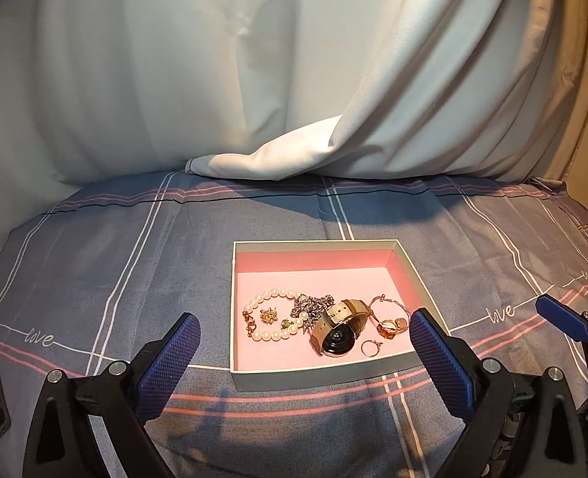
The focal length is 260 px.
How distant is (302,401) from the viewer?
20.2cm

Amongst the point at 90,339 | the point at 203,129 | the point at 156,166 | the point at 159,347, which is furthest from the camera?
the point at 156,166

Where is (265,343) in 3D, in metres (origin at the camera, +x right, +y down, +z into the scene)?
(-0.029, 0.104, 0.246)

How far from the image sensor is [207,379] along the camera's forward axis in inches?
8.20

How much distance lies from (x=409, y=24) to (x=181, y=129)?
0.385 metres

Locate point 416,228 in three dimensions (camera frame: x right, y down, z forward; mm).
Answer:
(199, -16, 395)

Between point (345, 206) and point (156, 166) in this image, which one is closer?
point (345, 206)

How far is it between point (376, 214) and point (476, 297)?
20.9 centimetres

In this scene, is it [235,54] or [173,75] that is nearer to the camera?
[173,75]

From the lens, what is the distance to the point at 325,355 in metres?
0.240

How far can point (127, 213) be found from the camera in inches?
15.59

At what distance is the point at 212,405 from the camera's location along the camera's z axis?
0.623 ft

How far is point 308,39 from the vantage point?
279mm

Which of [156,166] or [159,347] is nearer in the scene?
[159,347]

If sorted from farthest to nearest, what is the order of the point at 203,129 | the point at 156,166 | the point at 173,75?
the point at 156,166
the point at 203,129
the point at 173,75

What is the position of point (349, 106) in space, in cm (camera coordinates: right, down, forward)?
(6.4, -15.5, 27.6)

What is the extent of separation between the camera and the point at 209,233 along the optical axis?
370 mm

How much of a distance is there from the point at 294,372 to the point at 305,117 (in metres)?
0.362

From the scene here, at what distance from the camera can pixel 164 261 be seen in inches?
12.80

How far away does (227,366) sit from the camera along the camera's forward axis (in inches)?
8.71

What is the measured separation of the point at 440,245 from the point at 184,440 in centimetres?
41.6

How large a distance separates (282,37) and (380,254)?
0.338 metres

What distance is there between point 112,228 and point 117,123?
7.11 inches
